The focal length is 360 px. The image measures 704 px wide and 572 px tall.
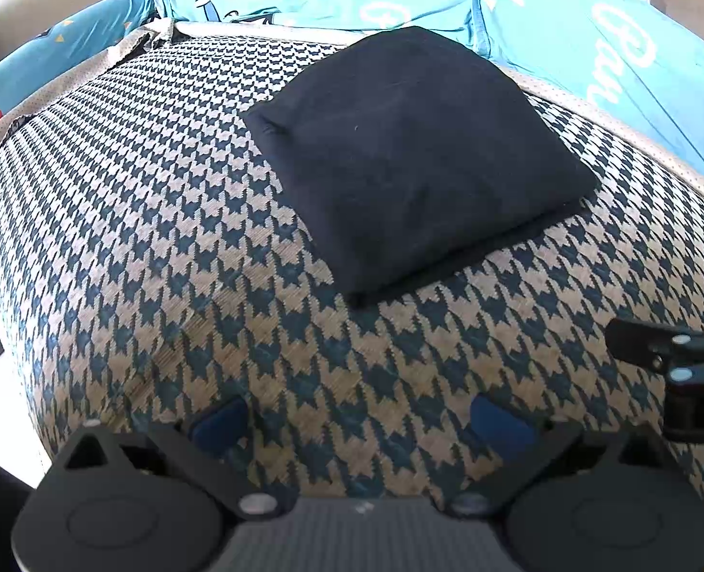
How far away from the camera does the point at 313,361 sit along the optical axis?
0.162 m

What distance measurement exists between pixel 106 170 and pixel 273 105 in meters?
0.178

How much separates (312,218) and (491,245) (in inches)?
4.04

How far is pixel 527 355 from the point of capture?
0.528 ft

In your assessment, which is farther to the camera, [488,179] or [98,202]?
[98,202]

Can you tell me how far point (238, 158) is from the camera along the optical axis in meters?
0.265

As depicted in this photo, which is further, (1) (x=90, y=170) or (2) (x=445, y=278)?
(1) (x=90, y=170)

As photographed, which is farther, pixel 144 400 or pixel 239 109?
pixel 239 109

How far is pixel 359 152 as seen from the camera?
8.85 inches

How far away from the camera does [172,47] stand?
0.506m

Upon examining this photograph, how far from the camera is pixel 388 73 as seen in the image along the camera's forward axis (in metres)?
0.250

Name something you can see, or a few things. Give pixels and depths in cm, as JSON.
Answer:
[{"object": "houndstooth cover", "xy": [173, 251], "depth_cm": 20.7}]

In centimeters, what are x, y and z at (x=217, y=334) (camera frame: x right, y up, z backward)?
(-6.8, -2.4, -17.0)

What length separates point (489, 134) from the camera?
21.6 centimetres

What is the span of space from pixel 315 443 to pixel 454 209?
13.7cm

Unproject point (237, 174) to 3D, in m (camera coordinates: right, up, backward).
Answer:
(-0.087, 0.085, -0.253)

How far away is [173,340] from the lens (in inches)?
6.56

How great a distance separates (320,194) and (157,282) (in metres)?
0.110
